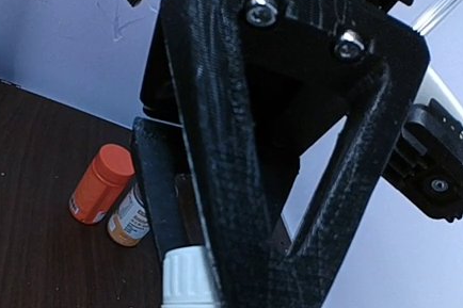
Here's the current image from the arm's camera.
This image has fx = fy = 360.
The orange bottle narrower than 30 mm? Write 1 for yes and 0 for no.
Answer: 0
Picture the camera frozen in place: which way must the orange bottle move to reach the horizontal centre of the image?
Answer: right
